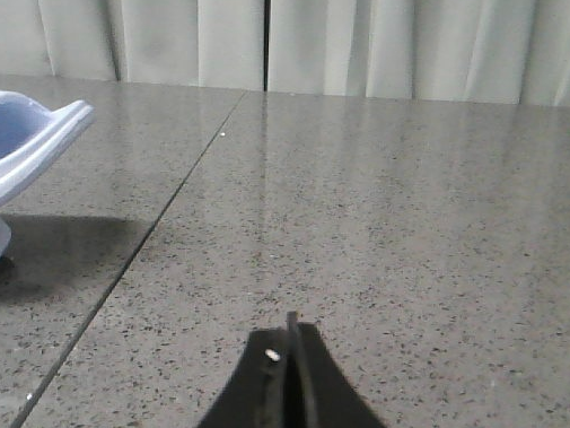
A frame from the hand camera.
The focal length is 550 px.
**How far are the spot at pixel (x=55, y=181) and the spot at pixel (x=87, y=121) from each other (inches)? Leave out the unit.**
6.1

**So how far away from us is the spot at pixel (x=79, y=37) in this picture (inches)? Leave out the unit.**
28.8

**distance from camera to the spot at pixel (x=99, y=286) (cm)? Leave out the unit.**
29.5

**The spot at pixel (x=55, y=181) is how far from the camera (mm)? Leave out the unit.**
424

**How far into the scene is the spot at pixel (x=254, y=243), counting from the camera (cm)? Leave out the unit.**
34.7

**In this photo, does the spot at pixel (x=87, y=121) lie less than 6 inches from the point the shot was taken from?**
No.

